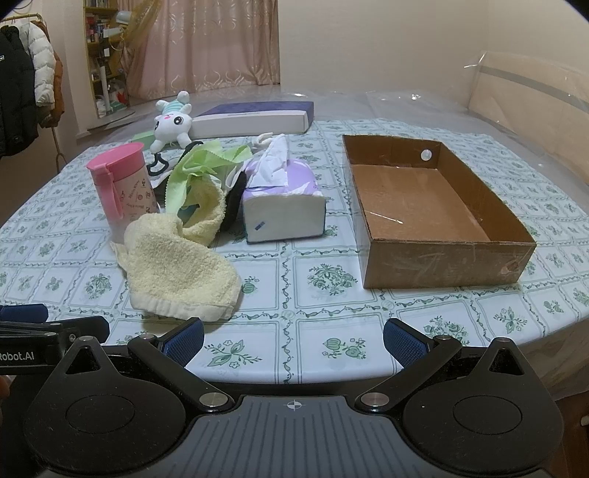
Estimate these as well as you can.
In this image, the depth of the point at <86, 265> is roughly 13.0 inches.
From the viewpoint of this photo, the point at <169, 52> is 66.4 inches away.
Weighing the point at <59, 232> against the point at <229, 173> for camera distance, the nearer is the point at <229, 173>.
